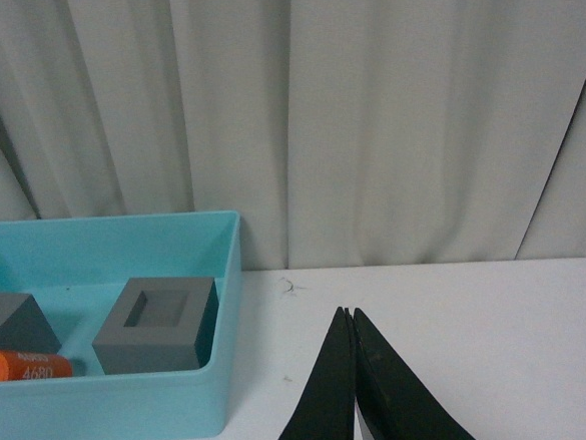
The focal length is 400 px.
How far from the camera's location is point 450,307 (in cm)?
48.2

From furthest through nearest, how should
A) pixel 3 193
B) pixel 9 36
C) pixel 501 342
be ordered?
pixel 3 193, pixel 501 342, pixel 9 36

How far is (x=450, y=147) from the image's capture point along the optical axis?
0.462 m

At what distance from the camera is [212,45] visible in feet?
1.262

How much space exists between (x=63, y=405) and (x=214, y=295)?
0.157m

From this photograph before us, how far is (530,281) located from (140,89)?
52.7 cm

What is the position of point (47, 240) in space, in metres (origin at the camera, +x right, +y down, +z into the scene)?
(-0.304, 0.025, 0.496)

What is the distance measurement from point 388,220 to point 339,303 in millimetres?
125

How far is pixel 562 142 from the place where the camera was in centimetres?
45.2

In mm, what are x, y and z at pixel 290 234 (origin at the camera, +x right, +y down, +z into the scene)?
(-2, 18, 517)

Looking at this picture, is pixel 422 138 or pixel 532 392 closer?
pixel 532 392

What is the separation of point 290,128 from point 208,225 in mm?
158

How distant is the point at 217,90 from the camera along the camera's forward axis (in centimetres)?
41.0

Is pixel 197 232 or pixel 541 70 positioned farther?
pixel 197 232

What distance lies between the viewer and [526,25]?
1.230 ft

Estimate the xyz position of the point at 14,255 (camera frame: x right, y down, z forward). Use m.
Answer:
(-0.352, 0.044, 0.507)

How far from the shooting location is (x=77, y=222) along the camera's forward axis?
1.592 feet

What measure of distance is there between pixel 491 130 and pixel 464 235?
150mm

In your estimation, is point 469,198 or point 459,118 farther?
point 469,198

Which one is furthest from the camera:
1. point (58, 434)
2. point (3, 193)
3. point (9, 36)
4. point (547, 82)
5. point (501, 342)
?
point (3, 193)

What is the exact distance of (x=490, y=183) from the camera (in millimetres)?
478

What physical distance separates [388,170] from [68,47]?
1.185 ft

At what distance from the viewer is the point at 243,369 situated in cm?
41.6
